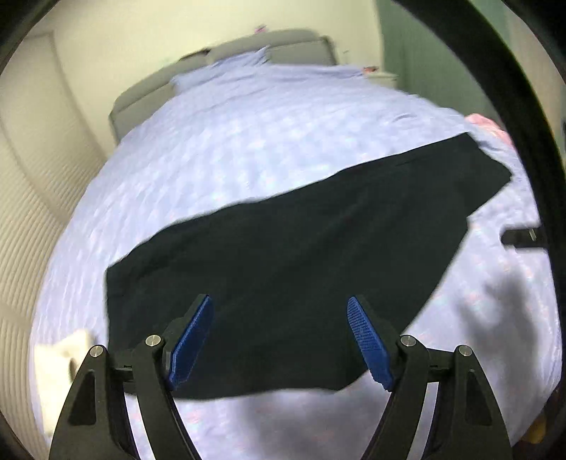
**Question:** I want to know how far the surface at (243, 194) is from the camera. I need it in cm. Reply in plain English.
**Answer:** The surface at (243, 194) sits about 38 centimetres away.

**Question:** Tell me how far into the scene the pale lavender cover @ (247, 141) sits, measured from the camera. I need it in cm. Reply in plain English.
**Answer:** 51 centimetres, roughly.

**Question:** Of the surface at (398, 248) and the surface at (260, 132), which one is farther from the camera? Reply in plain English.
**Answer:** The surface at (260, 132), by depth.

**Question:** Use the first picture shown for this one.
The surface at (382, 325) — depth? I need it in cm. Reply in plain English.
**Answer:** Around 8 centimetres.

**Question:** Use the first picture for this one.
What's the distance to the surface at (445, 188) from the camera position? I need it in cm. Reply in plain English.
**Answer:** The camera is 29 centimetres from the surface at (445, 188).

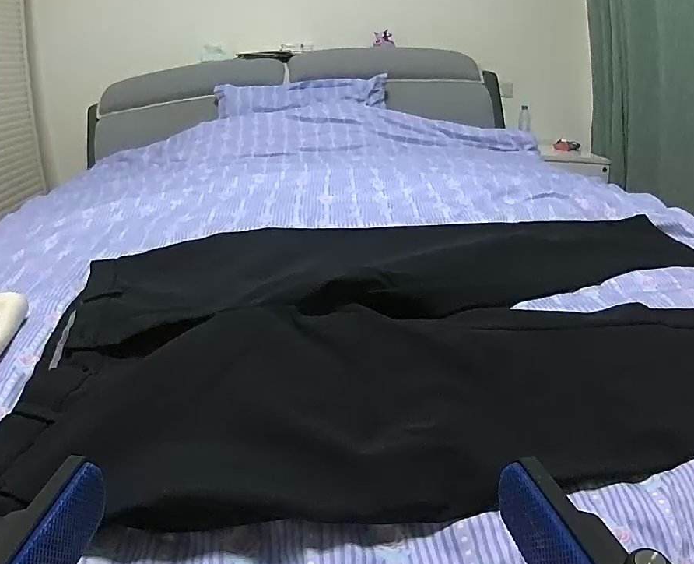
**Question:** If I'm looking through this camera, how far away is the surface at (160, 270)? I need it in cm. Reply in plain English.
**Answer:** Close to 55 centimetres.

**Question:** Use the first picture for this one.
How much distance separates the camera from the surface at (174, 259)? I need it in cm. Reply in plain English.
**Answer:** Roughly 29 centimetres from the viewpoint.

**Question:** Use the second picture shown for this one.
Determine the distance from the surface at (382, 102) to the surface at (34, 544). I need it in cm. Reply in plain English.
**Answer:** About 194 centimetres, straight-line.

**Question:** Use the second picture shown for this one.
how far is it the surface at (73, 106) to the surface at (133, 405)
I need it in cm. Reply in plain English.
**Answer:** Approximately 225 centimetres.

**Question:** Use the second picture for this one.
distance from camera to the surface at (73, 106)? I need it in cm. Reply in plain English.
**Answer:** 197 centimetres, roughly.

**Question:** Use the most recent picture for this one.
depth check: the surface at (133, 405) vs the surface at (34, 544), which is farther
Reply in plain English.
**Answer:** The surface at (133, 405), by depth.

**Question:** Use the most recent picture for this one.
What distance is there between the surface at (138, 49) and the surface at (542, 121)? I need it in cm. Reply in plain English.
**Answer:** Best guess: 202 centimetres.

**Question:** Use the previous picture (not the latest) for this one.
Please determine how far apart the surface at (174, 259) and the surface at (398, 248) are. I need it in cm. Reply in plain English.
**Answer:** I'd say 31 centimetres.

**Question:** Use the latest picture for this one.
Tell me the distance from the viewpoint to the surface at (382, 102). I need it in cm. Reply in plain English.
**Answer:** I'd estimate 183 centimetres.

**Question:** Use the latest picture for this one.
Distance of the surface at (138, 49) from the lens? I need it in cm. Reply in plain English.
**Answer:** It's about 193 centimetres away.

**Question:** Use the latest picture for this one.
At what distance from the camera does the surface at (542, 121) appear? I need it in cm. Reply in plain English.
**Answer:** 222 centimetres, roughly.

